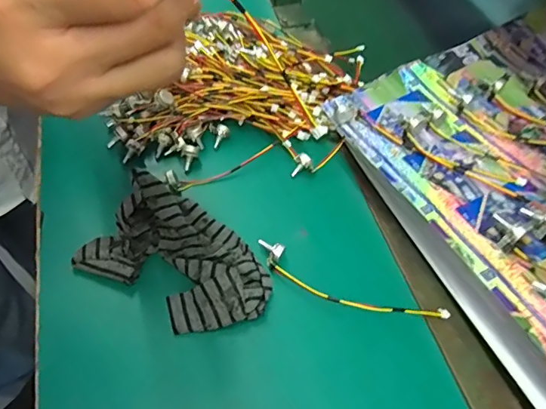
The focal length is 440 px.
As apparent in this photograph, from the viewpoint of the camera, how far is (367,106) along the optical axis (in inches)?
17.41

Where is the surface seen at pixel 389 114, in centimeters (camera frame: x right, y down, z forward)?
(11.2, -8.7, 43.3)

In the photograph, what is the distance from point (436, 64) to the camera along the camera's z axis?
1.523 feet

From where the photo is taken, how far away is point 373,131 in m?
0.423

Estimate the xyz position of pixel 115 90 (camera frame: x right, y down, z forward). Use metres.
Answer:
(-0.060, -0.044, 0.164)

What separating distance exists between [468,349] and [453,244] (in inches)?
3.39

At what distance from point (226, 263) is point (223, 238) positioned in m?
0.036

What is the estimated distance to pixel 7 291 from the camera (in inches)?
23.71

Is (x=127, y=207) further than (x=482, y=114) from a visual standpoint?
No

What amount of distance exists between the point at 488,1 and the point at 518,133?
0.459m

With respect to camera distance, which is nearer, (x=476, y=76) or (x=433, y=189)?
(x=433, y=189)

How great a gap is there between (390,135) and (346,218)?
8.9cm

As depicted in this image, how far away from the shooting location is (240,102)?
0.446m

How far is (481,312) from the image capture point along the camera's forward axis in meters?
0.325

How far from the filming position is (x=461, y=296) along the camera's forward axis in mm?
341

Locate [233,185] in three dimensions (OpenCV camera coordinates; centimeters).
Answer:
(-4.1, -2.0, 45.8)

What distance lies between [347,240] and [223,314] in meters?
0.152

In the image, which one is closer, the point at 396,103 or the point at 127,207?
the point at 127,207

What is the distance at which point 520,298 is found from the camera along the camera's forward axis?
312 millimetres

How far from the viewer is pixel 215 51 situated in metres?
0.474

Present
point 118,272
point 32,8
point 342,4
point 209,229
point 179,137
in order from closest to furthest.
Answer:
point 32,8, point 118,272, point 209,229, point 179,137, point 342,4

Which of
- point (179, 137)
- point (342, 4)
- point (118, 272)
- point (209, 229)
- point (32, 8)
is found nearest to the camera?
point (32, 8)

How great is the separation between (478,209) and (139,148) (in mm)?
308
